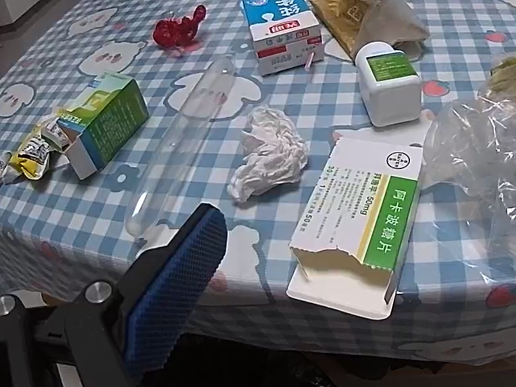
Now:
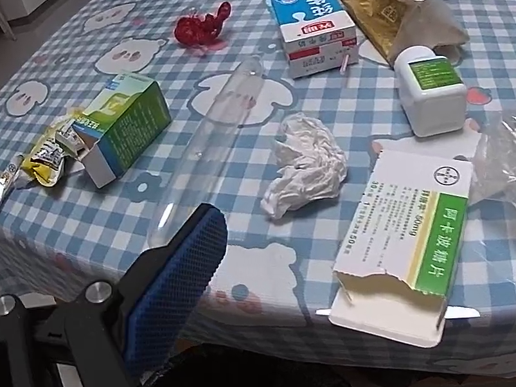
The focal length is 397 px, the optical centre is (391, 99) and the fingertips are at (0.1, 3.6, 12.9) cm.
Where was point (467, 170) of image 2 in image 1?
[418, 154]
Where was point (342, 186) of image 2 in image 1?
[303, 173]
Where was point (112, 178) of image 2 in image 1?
[93, 170]
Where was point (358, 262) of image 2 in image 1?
[312, 239]
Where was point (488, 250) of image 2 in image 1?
[439, 231]
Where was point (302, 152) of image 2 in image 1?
[265, 140]
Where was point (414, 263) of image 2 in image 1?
[364, 240]
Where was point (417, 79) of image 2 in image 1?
[373, 72]
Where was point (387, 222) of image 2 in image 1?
[340, 203]
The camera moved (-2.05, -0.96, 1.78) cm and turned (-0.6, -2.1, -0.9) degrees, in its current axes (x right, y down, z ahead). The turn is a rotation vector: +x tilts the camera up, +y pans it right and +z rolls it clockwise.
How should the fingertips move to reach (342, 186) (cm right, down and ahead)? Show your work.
Match in image 1: (303, 173)
Lens distortion: too large to triangulate
Estimated depth ~ 26.3 cm
Right of the camera = (x - centre x) * depth / focal length = (342 - 391) * 26.3 / 397 = -3.2 cm
Down from the camera = (y - centre y) * depth / focal length = (186 - 99) * 26.3 / 397 = 5.8 cm
Offset = (right, down, depth) - fingertips = (-3.2, 5.8, 26.3) - (0.1, 3.6, 12.9) = (-3.3, 2.2, 13.4) cm
Would the fingertips close on that exact spot? no
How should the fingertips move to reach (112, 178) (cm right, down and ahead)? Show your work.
Match in image 1: (93, 170)
Lens distortion: noticeable, but triangulation still works here
With the camera's turn undone = (93, 170) rotated by (0.6, 2.1, 0.9) degrees = (115, 159)
Shift in y = 159 - 178 = -19 px
Pixels from centre = 159 - 99 = 60 px
Depth = (focal length * move down - pixels from centre * move ahead) / shift = (397 * (-0.96) - 60 * 1.78) / (-19) = (-381.12 - 106.8) / (-19) = -487.92 / (-19) = 25.7 cm
Right of the camera ~ -22.6 cm
Down from the camera ~ 6.4 cm
Offset = (right, down, depth) - fingertips = (-22.6, 6.4, 25.7) - (0.1, 3.6, 12.9) = (-22.7, 2.8, 12.8) cm
Would the fingertips close on that exact spot? no
